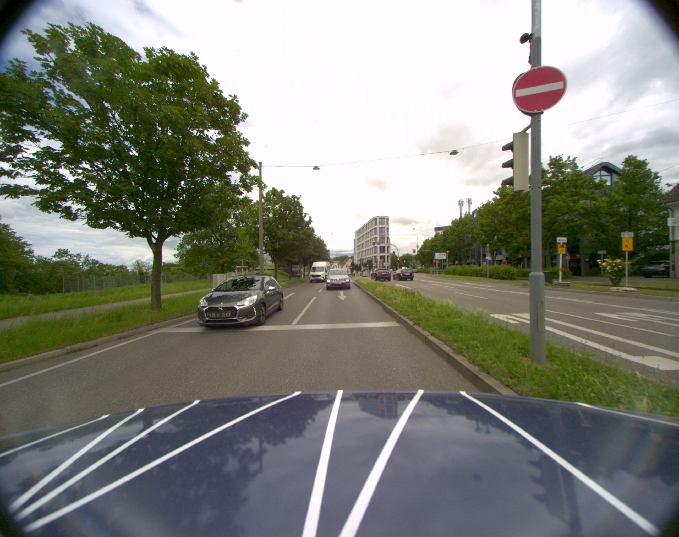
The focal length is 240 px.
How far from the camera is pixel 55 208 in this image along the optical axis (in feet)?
19.1

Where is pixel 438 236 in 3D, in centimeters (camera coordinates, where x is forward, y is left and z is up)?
(7989, -3283, 1153)

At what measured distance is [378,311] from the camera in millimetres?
9145

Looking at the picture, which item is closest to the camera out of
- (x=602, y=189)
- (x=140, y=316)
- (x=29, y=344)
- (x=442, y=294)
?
(x=29, y=344)

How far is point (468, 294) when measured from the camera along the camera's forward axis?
13.6 metres

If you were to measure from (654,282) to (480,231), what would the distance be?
28.6m

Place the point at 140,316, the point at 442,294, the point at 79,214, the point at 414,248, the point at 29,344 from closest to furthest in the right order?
the point at 29,344 < the point at 79,214 < the point at 140,316 < the point at 442,294 < the point at 414,248

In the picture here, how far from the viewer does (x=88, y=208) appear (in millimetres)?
6099

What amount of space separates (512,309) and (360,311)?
564 cm

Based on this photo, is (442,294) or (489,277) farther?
(489,277)

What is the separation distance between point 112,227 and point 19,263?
40028 mm

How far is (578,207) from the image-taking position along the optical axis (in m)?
24.3

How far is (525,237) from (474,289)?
23719 mm

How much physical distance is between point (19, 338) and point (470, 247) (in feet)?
206

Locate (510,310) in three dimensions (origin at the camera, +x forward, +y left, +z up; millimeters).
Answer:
(8561, -6092, -1415)

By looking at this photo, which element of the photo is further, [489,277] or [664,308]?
[489,277]

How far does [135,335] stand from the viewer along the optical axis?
6.21 meters

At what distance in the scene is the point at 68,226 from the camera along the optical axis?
21.4 feet

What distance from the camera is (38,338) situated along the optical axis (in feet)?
17.1

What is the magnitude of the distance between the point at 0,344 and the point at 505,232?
44.3 m

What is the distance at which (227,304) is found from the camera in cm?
624

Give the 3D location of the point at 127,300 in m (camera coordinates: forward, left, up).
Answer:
(12.66, 11.32, -1.57)

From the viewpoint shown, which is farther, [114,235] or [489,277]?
[489,277]
